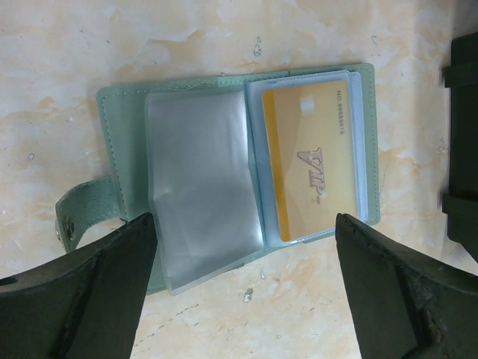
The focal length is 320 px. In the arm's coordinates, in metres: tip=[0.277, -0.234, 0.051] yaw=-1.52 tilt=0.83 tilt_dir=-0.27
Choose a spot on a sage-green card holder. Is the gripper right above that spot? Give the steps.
Sage-green card holder: at (111, 197)
Spot straight below the gripper: (230, 210)
Gap right in the picture ≈ -0.060 m
Gap up in the picture ≈ 0.009 m
Picture right, in the arm's axes = (cos(yaw), sin(yaw)) = (cos(-1.52), sin(-1.52)) = (0.051, -0.999)
Picture up, in the arm's axes = (-sin(yaw), cos(yaw)) = (0.999, 0.051)
Move = gap right × picture right + gap up × picture up = -0.060 × (0.051, -0.999) + 0.009 × (0.999, 0.051) = (0.006, 0.060) m
Target = tip + move = (0.277, -0.234) + (0.006, 0.060) = (0.283, -0.174) m
Distance to move = √(0.006² + 0.060²) = 0.060 m
Lined up (within 0.02 m)? 0.060 ≥ 0.02, so no
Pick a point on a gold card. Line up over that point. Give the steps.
Gold card: at (307, 108)
Spot straight below the gripper: (230, 210)
Gap right in the picture ≈ 0.044 m
Gap up in the picture ≈ 0.056 m
Picture right, in the arm's axes = (cos(yaw), sin(yaw)) = (cos(-1.52), sin(-1.52)) = (0.051, -0.999)
Picture up, in the arm's axes = (-sin(yaw), cos(yaw)) = (0.999, 0.051)
Move = gap right × picture right + gap up × picture up = 0.044 × (0.051, -0.999) + 0.056 × (0.999, 0.051) = (0.058, -0.041) m
Target = tip + move = (0.277, -0.234) + (0.058, -0.041) = (0.335, -0.275) m
Distance to move = √(0.058² + (-0.041)²) = 0.071 m
Lined up to begin with (within 0.02 m)? 0.071 ≥ 0.02, so no
